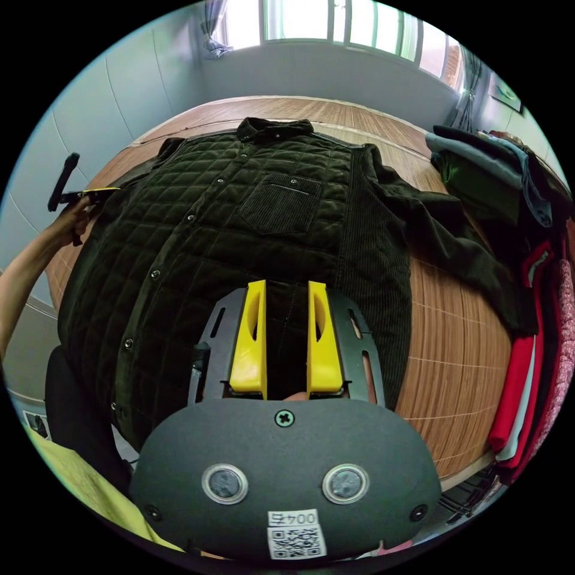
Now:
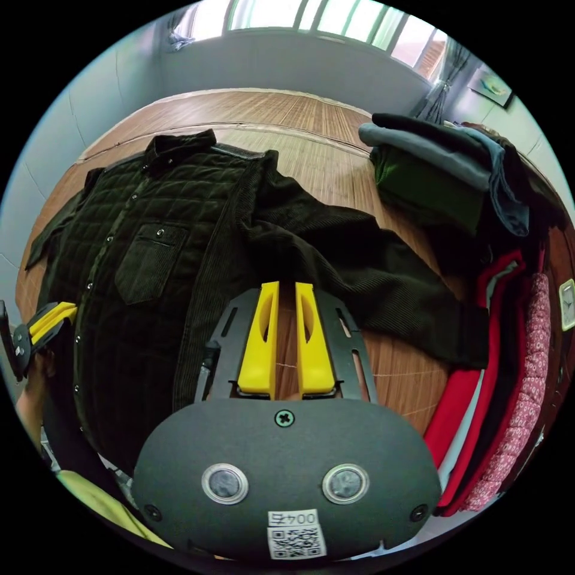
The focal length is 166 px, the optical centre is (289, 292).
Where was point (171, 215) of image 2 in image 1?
[298, 172]
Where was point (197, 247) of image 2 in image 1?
[336, 199]
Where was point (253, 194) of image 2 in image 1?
[373, 170]
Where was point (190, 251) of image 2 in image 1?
[330, 200]
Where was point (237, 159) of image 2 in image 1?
[340, 146]
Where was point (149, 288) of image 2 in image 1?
[290, 221]
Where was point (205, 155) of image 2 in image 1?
[309, 138]
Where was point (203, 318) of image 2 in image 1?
[359, 251]
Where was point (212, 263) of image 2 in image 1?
[355, 211]
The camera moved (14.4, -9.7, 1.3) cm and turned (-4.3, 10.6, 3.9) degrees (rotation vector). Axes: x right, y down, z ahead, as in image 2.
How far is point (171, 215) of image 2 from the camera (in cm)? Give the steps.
In image 1: (298, 172)
Lens distortion: too large to triangulate
Depth by eye ≈ 20.6 cm
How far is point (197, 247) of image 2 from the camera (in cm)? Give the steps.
In image 1: (336, 199)
Lens distortion: too large to triangulate
Depth by eye ≈ 20.1 cm
